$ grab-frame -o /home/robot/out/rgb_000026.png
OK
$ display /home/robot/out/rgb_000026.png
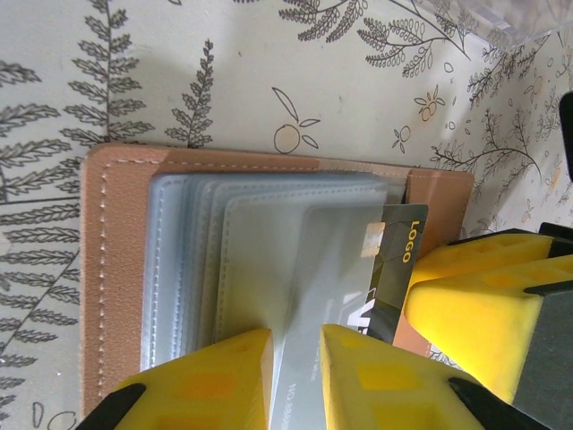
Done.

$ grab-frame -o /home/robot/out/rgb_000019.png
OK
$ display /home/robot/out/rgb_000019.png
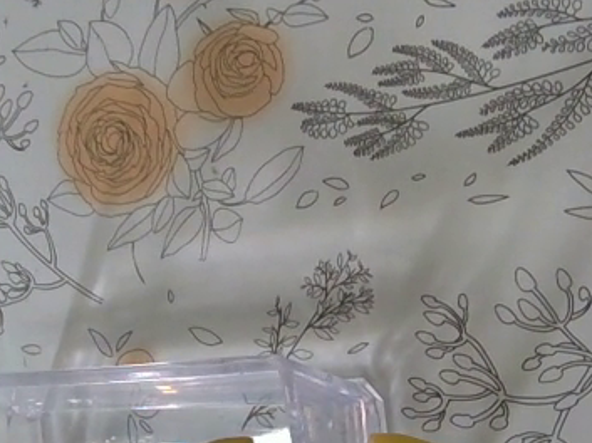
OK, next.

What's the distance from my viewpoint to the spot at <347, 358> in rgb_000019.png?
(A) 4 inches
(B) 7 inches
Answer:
(B)
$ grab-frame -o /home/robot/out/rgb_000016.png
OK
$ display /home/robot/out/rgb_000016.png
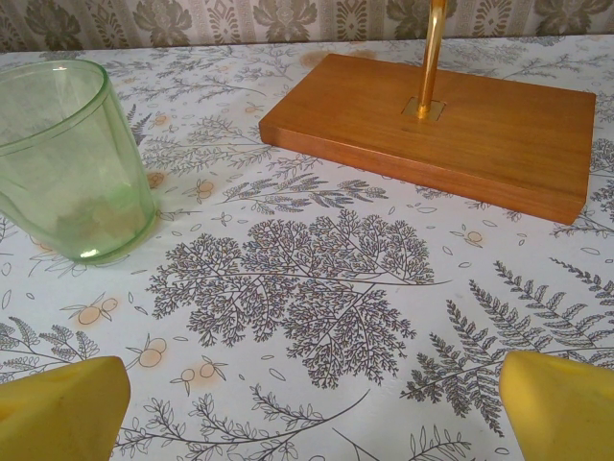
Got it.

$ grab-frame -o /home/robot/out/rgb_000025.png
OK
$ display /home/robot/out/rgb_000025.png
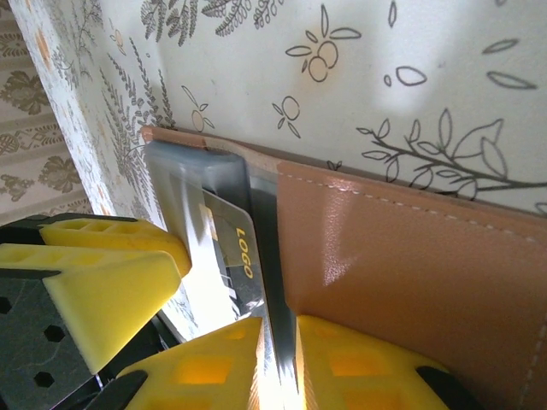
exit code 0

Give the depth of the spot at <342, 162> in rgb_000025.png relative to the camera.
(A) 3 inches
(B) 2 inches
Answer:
(A)
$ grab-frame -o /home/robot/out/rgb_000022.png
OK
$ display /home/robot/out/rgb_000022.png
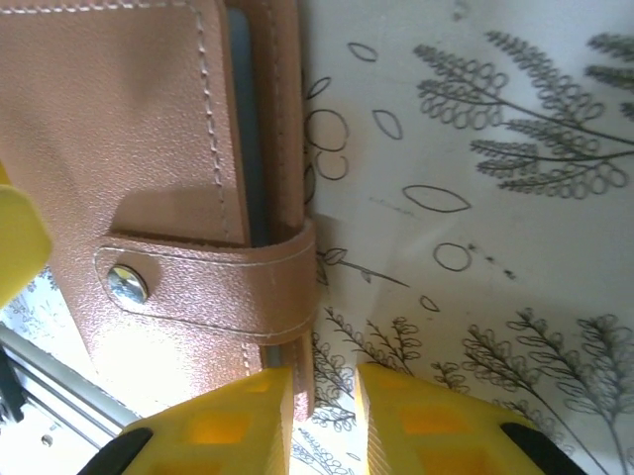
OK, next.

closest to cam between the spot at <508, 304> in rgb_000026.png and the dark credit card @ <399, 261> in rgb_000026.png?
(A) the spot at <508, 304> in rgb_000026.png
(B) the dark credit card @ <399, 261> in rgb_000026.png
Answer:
(A)
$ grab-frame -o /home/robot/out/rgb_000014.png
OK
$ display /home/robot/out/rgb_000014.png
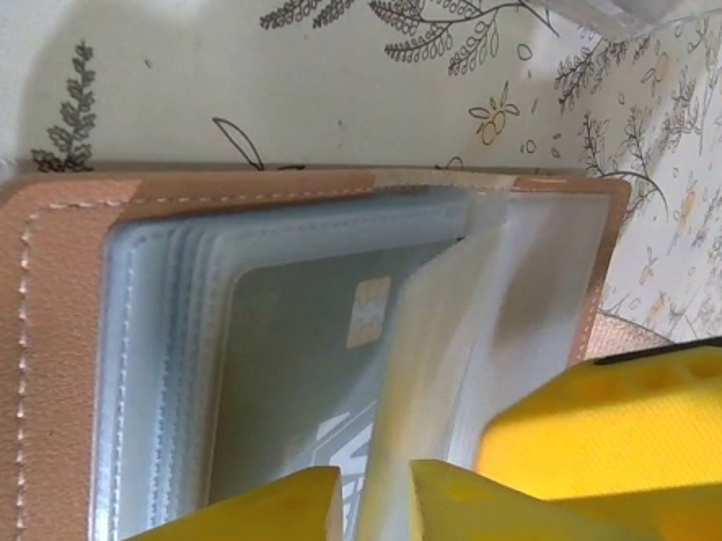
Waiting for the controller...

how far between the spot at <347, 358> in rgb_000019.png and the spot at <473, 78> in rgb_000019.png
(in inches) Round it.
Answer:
3 inches
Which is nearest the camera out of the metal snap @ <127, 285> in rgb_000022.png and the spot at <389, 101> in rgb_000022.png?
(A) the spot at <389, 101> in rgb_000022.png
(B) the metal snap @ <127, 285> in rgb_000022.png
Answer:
(A)
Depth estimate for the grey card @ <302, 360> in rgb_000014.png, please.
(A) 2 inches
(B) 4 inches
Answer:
(B)
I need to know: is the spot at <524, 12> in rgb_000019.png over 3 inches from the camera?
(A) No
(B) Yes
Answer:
(B)
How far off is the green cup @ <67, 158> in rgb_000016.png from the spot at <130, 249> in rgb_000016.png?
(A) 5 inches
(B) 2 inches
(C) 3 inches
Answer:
(C)
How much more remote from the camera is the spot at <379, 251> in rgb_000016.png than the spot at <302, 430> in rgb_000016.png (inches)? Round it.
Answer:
2 inches
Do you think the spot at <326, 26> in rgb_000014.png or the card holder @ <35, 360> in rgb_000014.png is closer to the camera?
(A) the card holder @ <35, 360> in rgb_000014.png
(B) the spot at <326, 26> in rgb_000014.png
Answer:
(A)
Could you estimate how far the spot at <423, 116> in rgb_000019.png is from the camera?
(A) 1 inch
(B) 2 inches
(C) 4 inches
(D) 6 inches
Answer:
(D)
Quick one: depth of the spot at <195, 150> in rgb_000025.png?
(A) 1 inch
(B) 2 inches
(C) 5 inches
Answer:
(C)
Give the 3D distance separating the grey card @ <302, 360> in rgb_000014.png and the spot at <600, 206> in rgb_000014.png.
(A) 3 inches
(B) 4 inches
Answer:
(B)
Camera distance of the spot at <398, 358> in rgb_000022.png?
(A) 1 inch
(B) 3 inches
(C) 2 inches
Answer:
(B)
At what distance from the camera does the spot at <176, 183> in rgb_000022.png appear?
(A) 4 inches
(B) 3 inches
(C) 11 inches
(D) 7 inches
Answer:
(B)
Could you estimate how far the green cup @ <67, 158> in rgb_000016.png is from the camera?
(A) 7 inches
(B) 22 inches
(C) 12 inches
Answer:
(A)
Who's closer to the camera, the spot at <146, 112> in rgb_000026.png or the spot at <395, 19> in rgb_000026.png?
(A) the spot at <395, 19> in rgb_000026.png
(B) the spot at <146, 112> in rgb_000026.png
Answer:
(B)
